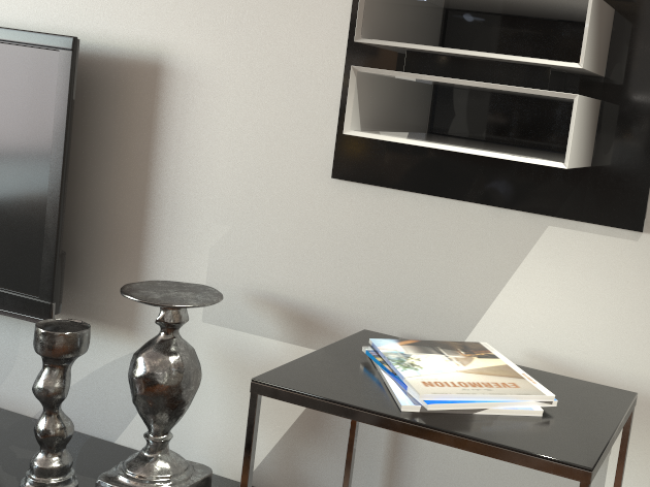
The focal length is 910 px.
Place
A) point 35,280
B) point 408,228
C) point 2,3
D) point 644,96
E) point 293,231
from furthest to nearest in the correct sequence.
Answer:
point 2,3, point 35,280, point 293,231, point 408,228, point 644,96

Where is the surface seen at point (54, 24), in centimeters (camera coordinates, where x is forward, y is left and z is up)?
(239, 67, 55)

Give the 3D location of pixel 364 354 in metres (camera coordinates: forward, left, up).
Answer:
(1.81, -0.08, -0.22)

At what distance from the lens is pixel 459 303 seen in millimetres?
1948

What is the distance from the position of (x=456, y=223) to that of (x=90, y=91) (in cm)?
102

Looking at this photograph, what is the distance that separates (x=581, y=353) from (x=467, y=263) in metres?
0.30

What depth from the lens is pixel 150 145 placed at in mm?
2285

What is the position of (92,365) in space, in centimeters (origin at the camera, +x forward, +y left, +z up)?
(244, 59, -31)

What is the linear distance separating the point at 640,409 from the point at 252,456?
776mm

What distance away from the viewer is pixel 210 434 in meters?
2.29

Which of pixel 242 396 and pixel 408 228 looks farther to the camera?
pixel 242 396

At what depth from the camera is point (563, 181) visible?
180 centimetres

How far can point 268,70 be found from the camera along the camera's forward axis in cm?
211

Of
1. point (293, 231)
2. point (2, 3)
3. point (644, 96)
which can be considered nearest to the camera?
point (644, 96)

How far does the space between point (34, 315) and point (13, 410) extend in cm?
39

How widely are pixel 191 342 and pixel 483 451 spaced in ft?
3.41

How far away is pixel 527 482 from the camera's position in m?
1.91

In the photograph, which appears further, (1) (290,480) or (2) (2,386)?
(2) (2,386)

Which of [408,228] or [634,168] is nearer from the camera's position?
[634,168]

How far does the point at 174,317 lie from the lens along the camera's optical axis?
2028 millimetres

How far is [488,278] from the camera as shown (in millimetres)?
1910

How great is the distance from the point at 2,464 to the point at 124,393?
311 millimetres

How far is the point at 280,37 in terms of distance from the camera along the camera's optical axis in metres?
2.09
